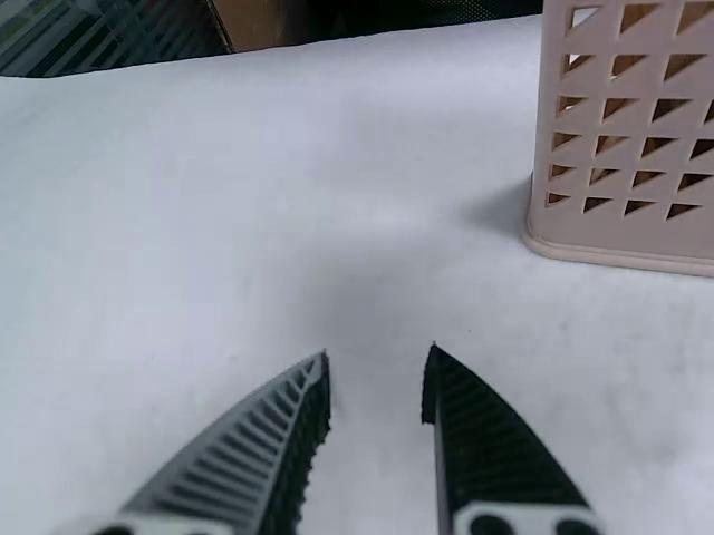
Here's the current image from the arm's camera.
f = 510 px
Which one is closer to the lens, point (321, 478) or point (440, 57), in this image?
point (321, 478)
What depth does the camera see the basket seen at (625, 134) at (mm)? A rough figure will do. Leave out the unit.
159
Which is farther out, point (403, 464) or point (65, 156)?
point (65, 156)
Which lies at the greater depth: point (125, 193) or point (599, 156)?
point (125, 193)
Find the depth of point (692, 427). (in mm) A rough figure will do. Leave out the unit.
164
